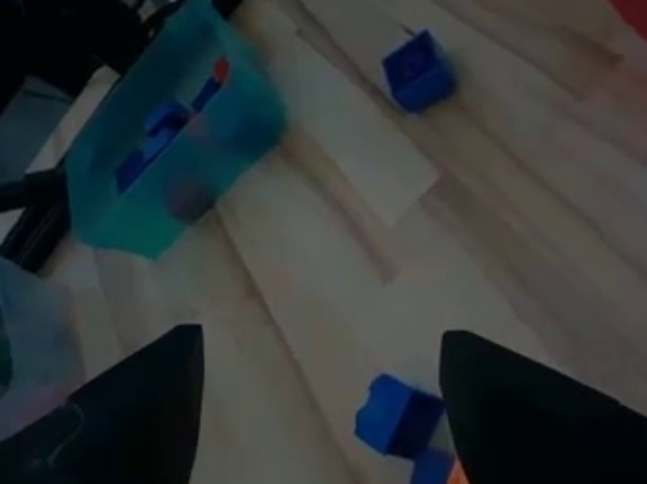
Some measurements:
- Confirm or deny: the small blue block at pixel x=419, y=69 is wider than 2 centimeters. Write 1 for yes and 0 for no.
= 1
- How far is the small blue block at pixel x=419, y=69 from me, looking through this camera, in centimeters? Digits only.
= 34.7
